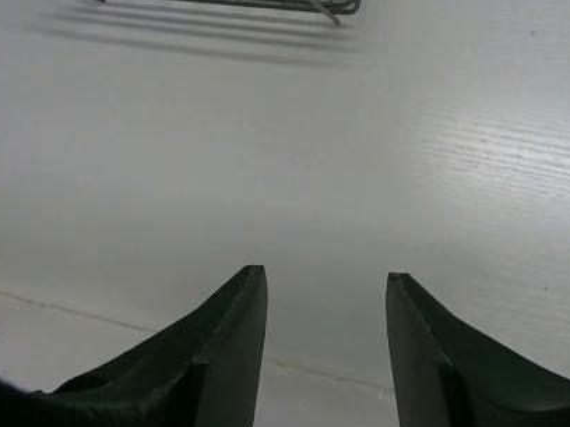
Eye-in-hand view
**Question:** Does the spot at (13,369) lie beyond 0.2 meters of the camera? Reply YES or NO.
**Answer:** YES

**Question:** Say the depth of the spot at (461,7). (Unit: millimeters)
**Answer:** Somewhere near 326 millimeters.

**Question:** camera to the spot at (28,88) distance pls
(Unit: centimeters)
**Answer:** 42.1 centimeters, roughly.

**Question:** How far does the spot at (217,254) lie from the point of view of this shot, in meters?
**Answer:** 0.374 meters.

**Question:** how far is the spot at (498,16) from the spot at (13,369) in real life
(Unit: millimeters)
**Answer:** Best guess: 414 millimeters.

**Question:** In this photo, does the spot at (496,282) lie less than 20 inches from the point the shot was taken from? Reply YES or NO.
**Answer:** YES

